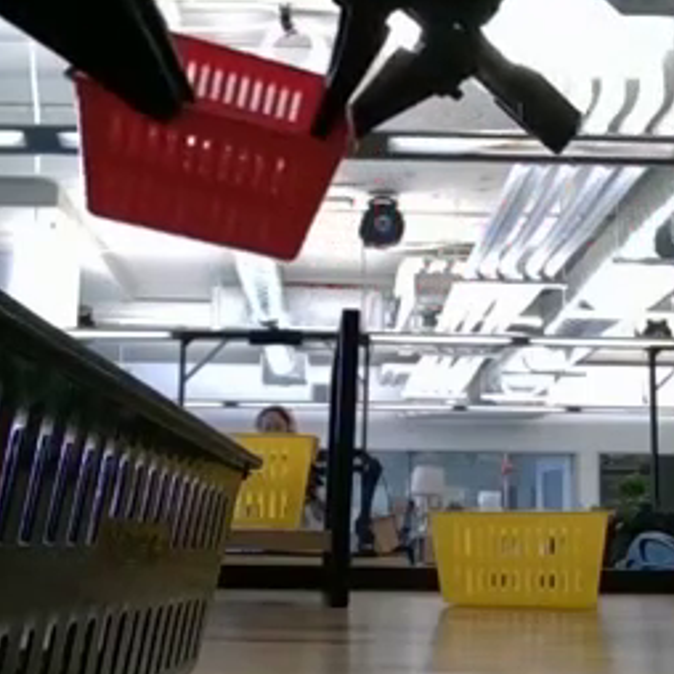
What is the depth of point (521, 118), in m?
0.398
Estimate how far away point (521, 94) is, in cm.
39.3
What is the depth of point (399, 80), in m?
0.390
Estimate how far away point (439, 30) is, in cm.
40.0
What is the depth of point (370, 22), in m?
0.373
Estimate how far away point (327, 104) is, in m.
0.403
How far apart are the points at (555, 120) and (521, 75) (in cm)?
2.8
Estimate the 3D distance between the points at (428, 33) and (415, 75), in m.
0.025
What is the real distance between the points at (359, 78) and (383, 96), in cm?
1.4
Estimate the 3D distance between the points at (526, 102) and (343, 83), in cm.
8.4
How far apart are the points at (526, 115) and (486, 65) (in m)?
0.029
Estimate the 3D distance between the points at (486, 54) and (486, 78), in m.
0.011
